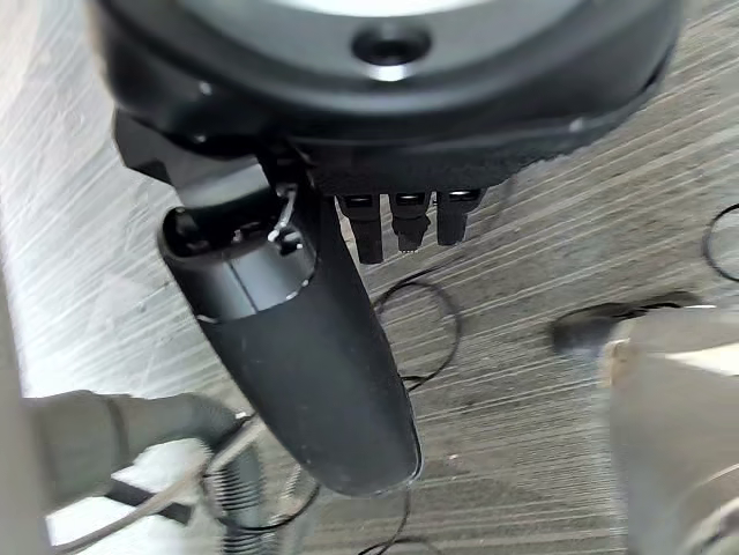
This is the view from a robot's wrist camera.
is the spot at pixel (713, 126) more distant from the lens than the spot at pixel (710, 460)
Write 1 for yes and 0 for no.
1
Please report the distance between the lens and the spot at pixel (584, 378). Answer in mm.
The depth of the spot at pixel (584, 378) is 557mm.
how far is the spot at pixel (713, 126) from the spot at pixel (320, 348) in real life
Answer in mm.
The distance from the spot at pixel (320, 348) to the spot at pixel (713, 126) is 684mm.
Is the gap between the camera and the spot at pixel (101, 278) smaller than 600mm? Write 1 for yes and 0 for no.
0
closer to camera: the spot at pixel (620, 296) or the spot at pixel (320, 348)?
For the spot at pixel (620, 296) versus the spot at pixel (320, 348), closer to the camera is the spot at pixel (320, 348).
Quick one: depth of the spot at pixel (346, 265)? Answer in mm.
The spot at pixel (346, 265) has a depth from the camera of 82mm.
